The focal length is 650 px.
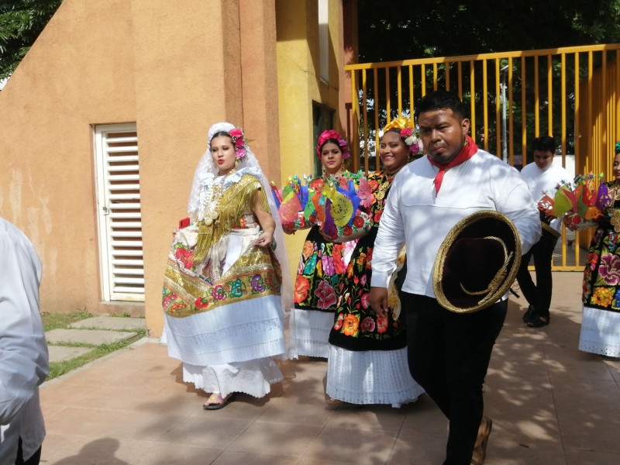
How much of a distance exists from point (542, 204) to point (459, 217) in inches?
109

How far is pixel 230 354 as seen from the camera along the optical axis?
14.3 ft

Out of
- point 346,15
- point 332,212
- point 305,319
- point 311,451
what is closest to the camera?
point 311,451

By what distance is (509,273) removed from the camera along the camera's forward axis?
2885 mm

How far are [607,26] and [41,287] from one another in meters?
10.7

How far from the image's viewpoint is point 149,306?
612cm

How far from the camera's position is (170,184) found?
5918mm

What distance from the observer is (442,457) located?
3480 millimetres

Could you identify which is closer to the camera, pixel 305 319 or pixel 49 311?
pixel 305 319

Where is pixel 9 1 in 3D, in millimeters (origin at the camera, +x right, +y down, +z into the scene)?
(-6651, -5123, 14344)

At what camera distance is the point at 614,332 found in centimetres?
512

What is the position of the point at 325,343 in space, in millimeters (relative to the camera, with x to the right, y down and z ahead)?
(123, 908, 5289)

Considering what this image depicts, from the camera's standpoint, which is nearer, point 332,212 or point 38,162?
point 332,212

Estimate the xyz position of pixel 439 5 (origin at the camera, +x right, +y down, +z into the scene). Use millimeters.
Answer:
(2408, -4205, 12016)

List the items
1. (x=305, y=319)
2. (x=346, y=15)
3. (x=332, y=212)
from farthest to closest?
1. (x=346, y=15)
2. (x=305, y=319)
3. (x=332, y=212)

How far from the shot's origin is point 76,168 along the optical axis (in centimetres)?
745

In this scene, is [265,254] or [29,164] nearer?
[265,254]

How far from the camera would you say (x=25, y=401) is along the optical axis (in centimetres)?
184

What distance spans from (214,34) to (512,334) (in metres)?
3.87

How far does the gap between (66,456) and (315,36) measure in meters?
5.59

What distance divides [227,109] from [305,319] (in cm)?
198

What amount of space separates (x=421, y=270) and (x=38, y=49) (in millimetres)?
6081

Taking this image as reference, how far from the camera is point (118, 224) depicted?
294 inches
